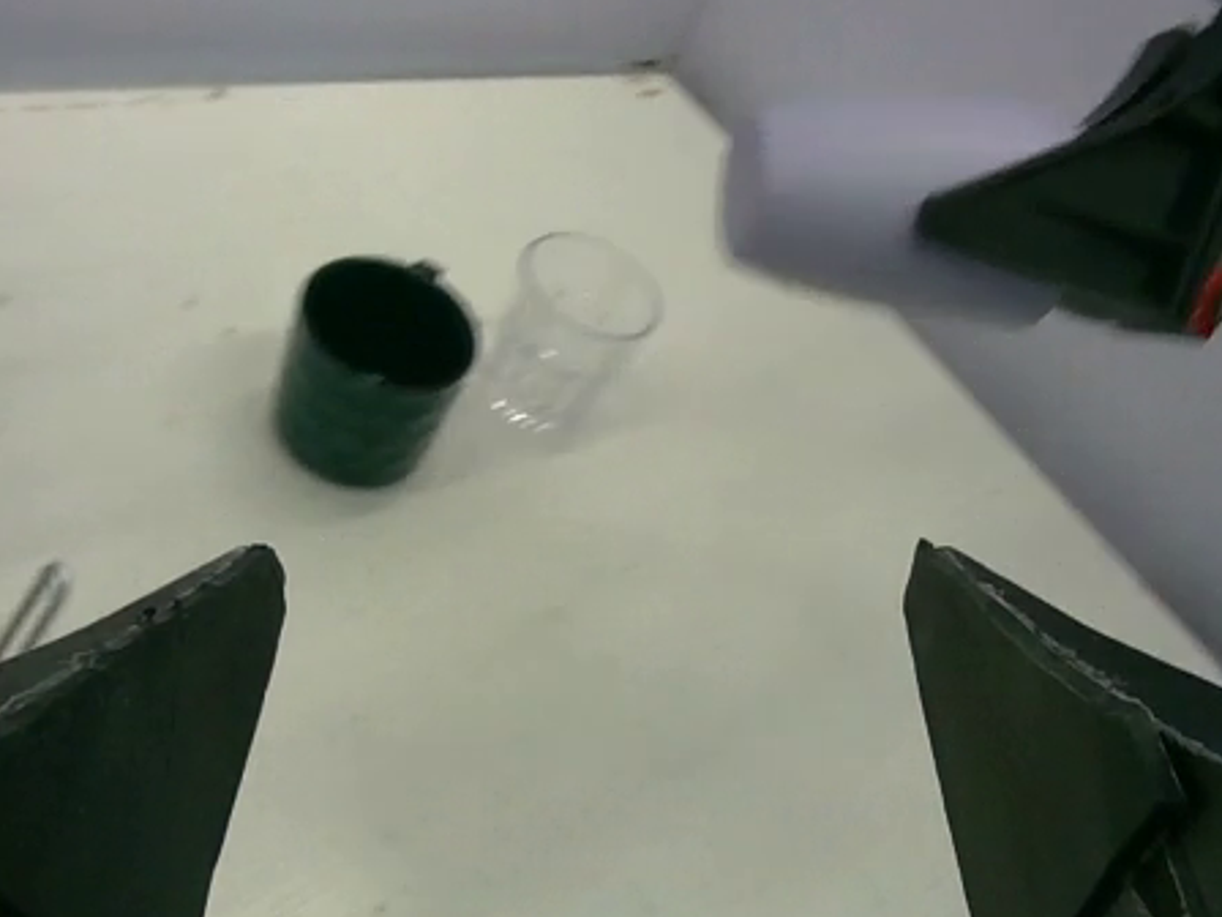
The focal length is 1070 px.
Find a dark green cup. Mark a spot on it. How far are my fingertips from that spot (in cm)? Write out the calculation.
Where the fingertips would meet: pixel (582, 615), depth ≈ 14.8 cm
Dark green cup: pixel (385, 347), depth ≈ 56.5 cm
Forward = object depth - fingertip depth = 56.5 - 14.8 = 41.7 cm
Right of the fingertips ≈ -12.8 cm
Down from the fingertips ≈ -7.3 cm
Straight-line distance = sqrt(forward^2 + right^2 + down^2) = sqrt(41.7^2 + (-12.8)^2 + (-7.3)^2) = 44.2 cm
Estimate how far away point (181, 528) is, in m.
0.487
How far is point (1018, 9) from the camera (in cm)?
81.8
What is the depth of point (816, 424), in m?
0.752
